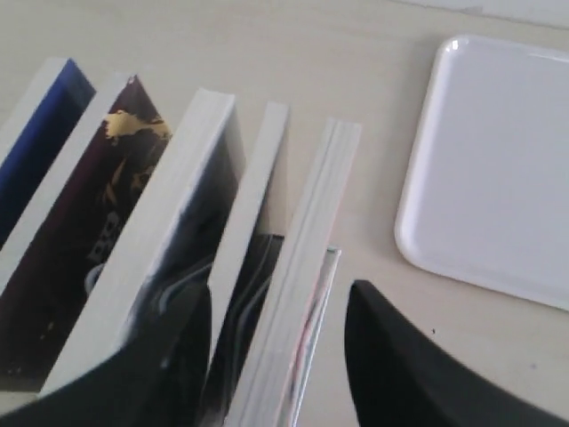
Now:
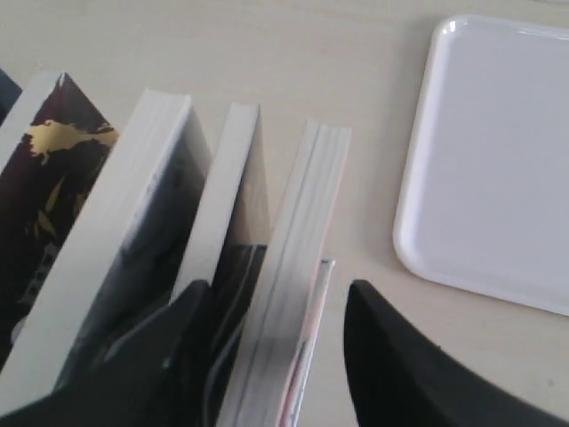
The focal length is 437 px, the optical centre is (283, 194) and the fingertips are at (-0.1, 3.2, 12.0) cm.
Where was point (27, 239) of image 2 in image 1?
[97, 207]
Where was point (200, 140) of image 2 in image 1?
[236, 136]
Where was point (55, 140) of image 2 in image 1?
[123, 126]
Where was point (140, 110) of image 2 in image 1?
[194, 106]
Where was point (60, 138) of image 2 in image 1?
[126, 125]
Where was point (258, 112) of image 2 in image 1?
[289, 110]
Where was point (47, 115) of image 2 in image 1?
[120, 106]
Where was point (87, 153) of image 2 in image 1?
[144, 139]
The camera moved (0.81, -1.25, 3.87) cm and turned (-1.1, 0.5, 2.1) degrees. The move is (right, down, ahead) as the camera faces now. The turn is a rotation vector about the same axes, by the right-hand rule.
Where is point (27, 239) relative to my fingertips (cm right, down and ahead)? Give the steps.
Same point in image 1: (97, 207)
Lens distortion: small
Without the rotation = (97, 207) rotated by (1.1, -0.5, -2.1) degrees = (93, 206)
Shift in x = 93 - 27 = 66 px
Pixels from centre = 93 - 283 = -190 px
Depth = (focal length * move right - pixels from centre * move ahead) / shift = (437 * 0.81 - (-190) * 3.87) / 66 = (353.97 - (-735.3)) / 66 = 1089.27 / 66 = 16.5 cm
Right of the camera = (x - centre x) * depth / focal length = (27 - 283) * 16.5 / 437 = -9.7 cm
Down from the camera = (y - centre y) * depth / focal length = (239 - 194) * 16.5 / 437 = 1.7 cm
From the fingertips = (right, down, depth) - fingertips = (-9.7, 1.7, 16.5) - (-0.1, 3.2, 12.0) = (-9.6, -1.5, 4.5) cm
Is that point where the fingertips would close? no
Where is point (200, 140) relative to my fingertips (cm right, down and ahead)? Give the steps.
Same point in image 1: (236, 136)
Lens distortion: small
Without the rotation = (236, 136) rotated by (1.1, -0.5, -2.1) degrees = (230, 129)
Shift in x = 230 - 200 = 30 px
Pixels from centre = 230 - 283 = -53 px
Depth = (focal length * move right - pixels from centre * move ahead) / shift = (437 * 0.81 - (-53) * 3.87) / 30 = (353.97 - (-205.11)) / 30 = 559.08 / 30 = 18.6 cm
Right of the camera = (x - centre x) * depth / focal length = (200 - 283) * 18.6 / 437 = -3.5 cm
Down from the camera = (y - centre y) * depth / focal length = (140 - 194) * 18.6 / 437 = -2.3 cm
From the fingertips = (right, down, depth) - fingertips = (-3.5, -2.3, 18.6) - (-0.1, 3.2, 12.0) = (-3.4, -5.5, 6.6) cm
Is that point where the fingertips would close? no
